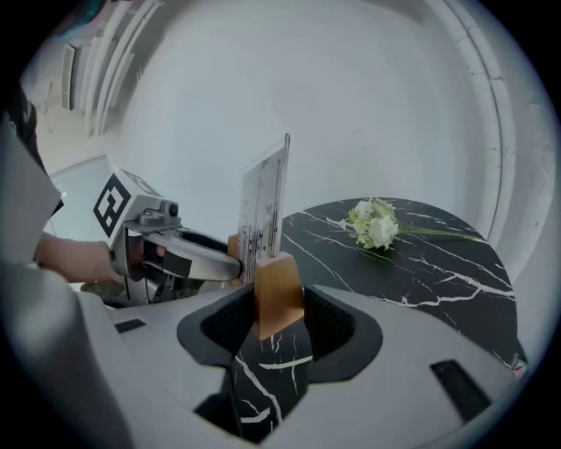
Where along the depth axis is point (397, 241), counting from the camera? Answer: About 249mm
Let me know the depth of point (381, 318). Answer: About 49mm
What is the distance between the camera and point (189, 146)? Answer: About 728mm
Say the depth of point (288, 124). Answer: About 523mm
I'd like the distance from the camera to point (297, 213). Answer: About 660mm
